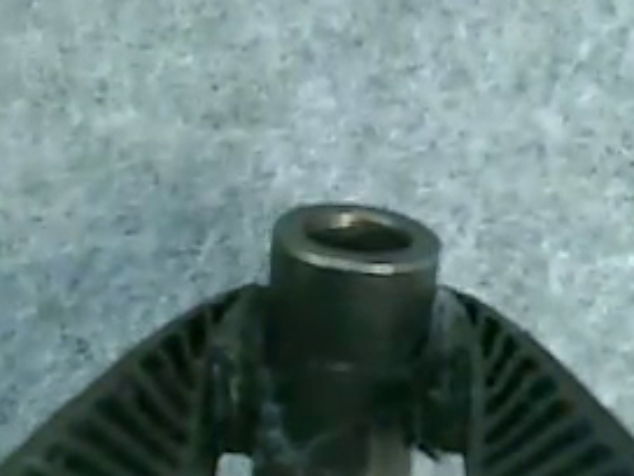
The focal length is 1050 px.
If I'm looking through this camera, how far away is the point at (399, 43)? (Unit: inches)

6.1

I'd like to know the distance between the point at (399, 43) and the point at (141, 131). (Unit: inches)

1.7

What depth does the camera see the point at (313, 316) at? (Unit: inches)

4.4

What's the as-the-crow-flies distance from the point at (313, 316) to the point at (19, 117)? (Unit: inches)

3.0

